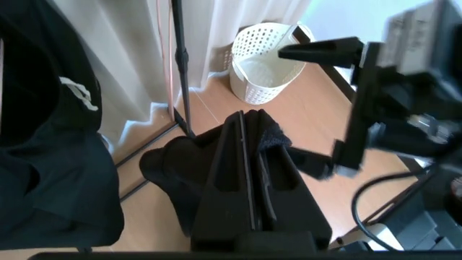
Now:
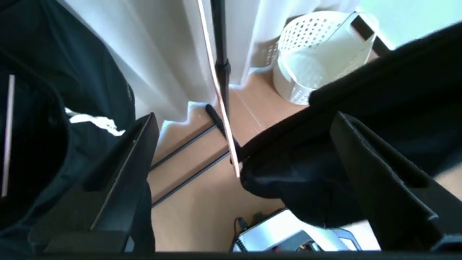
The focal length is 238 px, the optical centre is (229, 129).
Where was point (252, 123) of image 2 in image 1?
[211, 121]
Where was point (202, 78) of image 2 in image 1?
[164, 77]
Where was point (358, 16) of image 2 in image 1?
[297, 28]
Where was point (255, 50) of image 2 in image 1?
[213, 55]
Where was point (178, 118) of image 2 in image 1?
[141, 118]
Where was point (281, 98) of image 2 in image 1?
[238, 100]
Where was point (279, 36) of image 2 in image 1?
[232, 42]
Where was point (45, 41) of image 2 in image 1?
[27, 23]
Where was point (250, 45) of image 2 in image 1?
[208, 50]
